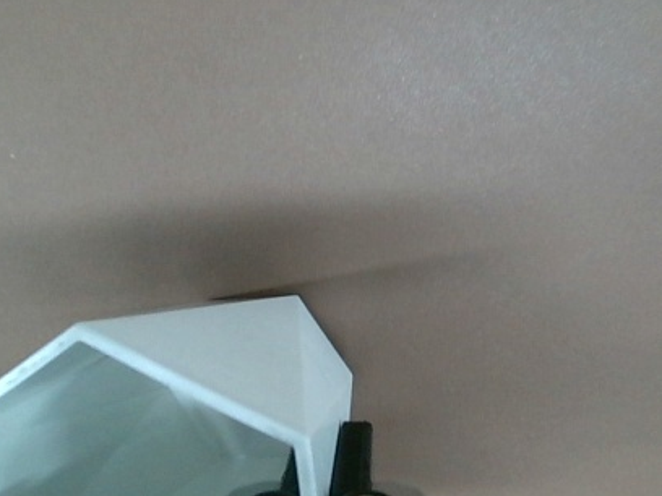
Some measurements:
depth at the point at <78, 263> (metres): 0.210
depth to the point at <34, 487> (metres): 0.159
the cup near <112, 470> z-depth (metres): 0.176
distance camera to the point at <185, 26> (metres): 0.196
the cup near <112, 470> / the point at <297, 308> distance (metres): 0.067
